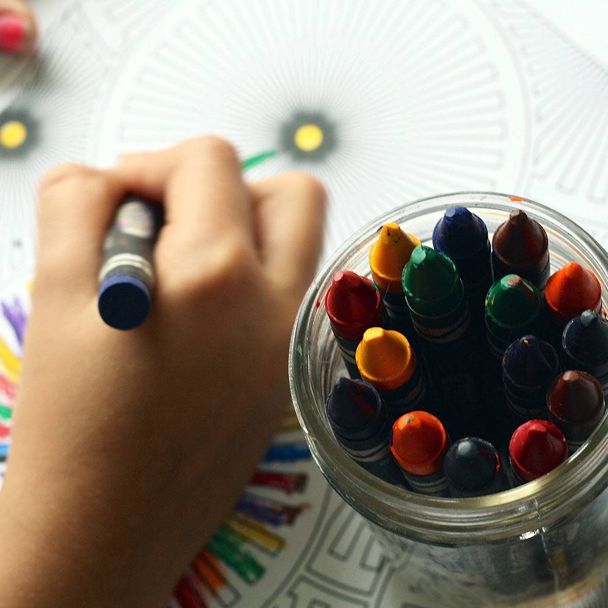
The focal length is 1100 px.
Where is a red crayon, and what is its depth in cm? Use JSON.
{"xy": [353, 312], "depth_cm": 19.7}
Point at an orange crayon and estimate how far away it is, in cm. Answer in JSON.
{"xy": [391, 273], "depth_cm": 19.9}
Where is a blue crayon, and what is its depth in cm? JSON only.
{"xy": [129, 264], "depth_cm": 25.1}
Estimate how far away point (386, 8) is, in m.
0.317
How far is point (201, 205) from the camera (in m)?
0.268
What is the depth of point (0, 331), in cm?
28.3
